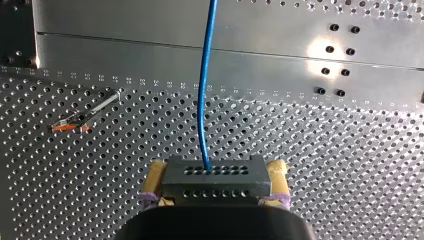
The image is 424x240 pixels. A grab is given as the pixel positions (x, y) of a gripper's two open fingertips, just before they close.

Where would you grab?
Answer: [[77, 105], [80, 130]]

